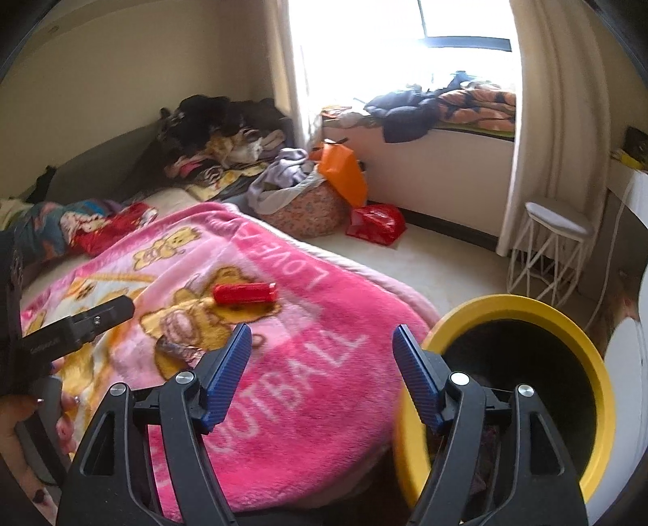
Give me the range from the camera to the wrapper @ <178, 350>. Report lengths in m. around 0.257 m
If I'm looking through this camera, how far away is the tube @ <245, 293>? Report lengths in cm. around 33.9 cm
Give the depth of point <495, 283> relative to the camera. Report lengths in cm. around 101.0 cm
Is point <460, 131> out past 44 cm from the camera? yes
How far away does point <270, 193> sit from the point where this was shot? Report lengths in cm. around 145.3 cm
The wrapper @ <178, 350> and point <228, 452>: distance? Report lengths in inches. around 5.7 in
